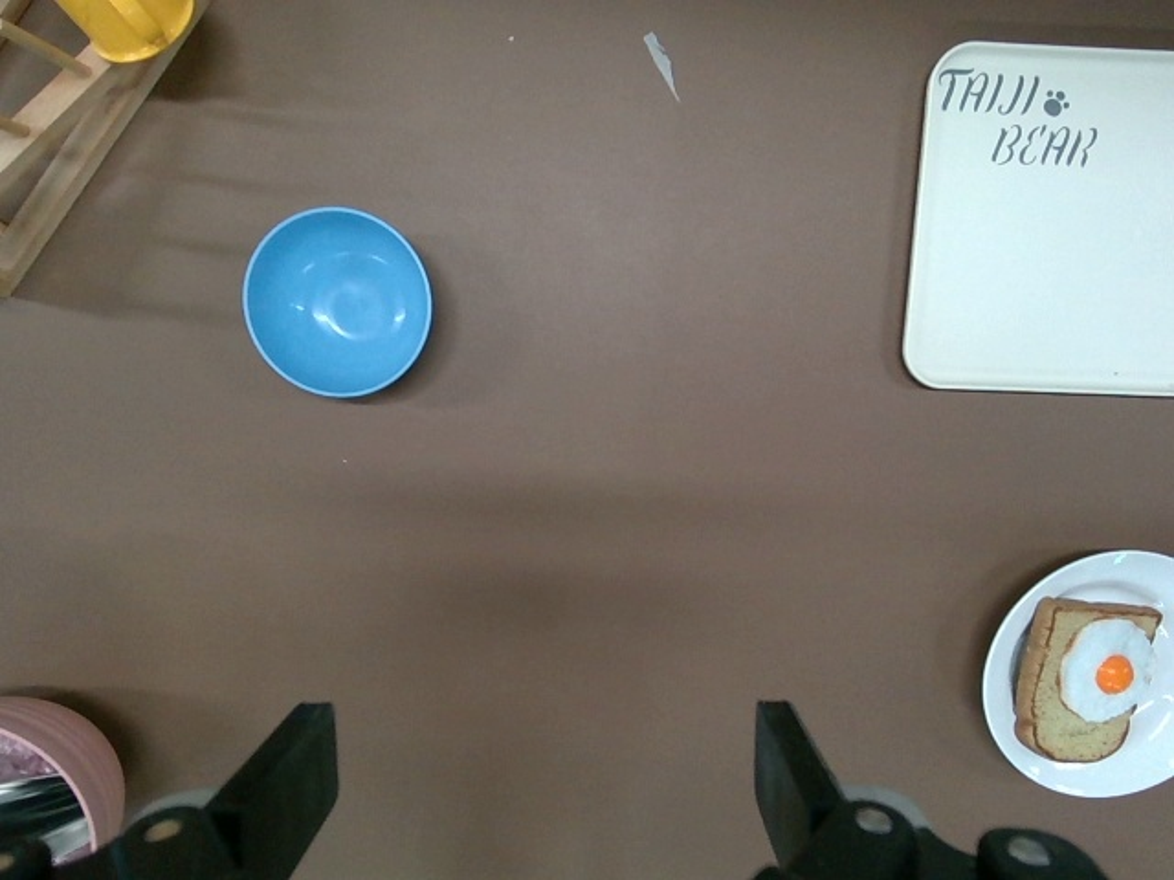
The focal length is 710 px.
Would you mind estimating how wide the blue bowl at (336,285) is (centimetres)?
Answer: 13.3 centimetres
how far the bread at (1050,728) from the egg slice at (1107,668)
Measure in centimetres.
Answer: 6.8 centimetres
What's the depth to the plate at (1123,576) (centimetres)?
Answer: 58.7 centimetres
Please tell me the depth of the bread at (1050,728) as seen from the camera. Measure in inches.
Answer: 23.2 inches
